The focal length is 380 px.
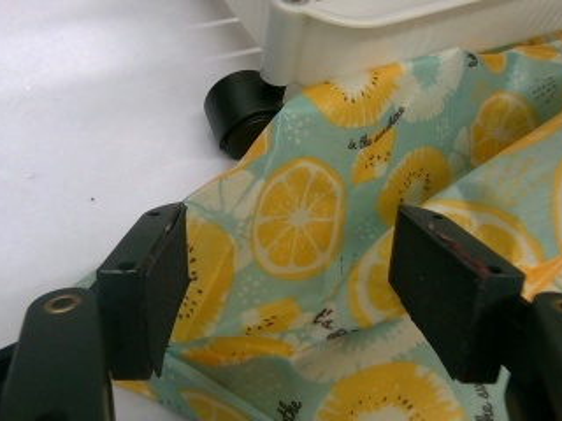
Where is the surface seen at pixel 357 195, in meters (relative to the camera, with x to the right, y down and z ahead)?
(0.034, -0.007, 0.177)

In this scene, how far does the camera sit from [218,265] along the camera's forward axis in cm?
14.1

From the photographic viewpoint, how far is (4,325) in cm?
14.1

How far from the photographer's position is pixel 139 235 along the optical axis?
81 millimetres

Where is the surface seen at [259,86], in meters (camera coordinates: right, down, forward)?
(-0.011, -0.060, 0.186)

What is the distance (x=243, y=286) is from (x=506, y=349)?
9.5cm

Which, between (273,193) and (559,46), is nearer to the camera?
(273,193)

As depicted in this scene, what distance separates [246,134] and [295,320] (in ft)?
0.29

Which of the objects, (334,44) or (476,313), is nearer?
(476,313)

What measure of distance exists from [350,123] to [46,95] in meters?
0.17

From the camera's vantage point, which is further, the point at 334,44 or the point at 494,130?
the point at 494,130

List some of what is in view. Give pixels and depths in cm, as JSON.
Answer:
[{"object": "fabric", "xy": [302, 218], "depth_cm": 15.9}]

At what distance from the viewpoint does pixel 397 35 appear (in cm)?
16.6

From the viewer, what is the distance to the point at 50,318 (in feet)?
0.20

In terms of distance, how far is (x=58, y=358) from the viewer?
5.2cm

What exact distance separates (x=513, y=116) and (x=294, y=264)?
0.17 meters

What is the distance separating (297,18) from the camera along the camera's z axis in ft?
0.47

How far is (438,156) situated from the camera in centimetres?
20.6
